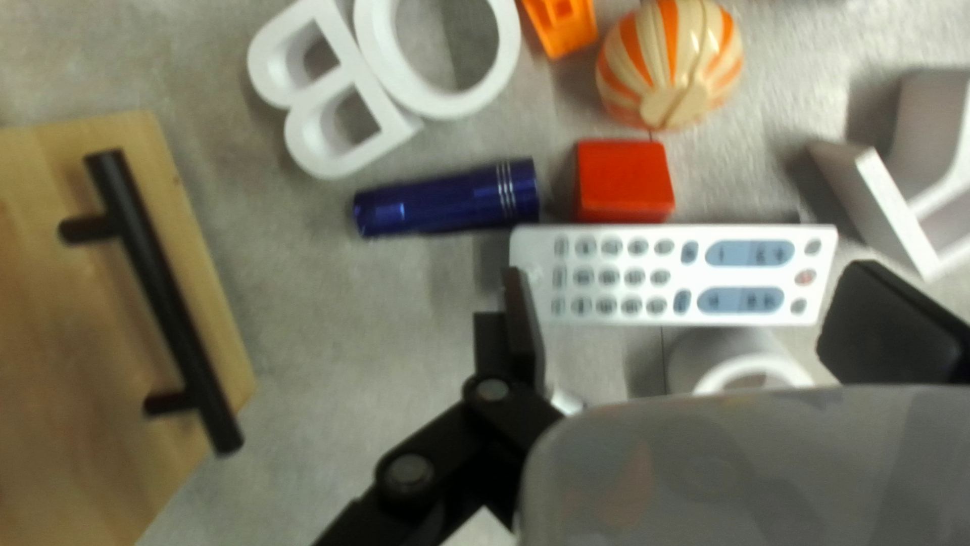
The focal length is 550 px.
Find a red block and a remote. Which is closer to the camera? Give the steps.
Red block: pixel (624, 192), depth: about 23.3 cm
Remote: pixel (662, 273), depth: about 25.9 cm
Comparison: 23.3 < 25.9
Closer to the camera: red block
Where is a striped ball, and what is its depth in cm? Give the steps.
Pixel: (672, 55)
Opposite edges: (596, 64), (741, 64)
Size in pixels = 741 - 596 = 145 px
Actual size: about 5.8 cm
Distance from the camera = focal length * actual size / size in pixels = 550 * 5.8 / 145 = 22.0 cm
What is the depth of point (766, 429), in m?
0.076
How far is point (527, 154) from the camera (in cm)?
26.7
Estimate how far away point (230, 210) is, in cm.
29.0
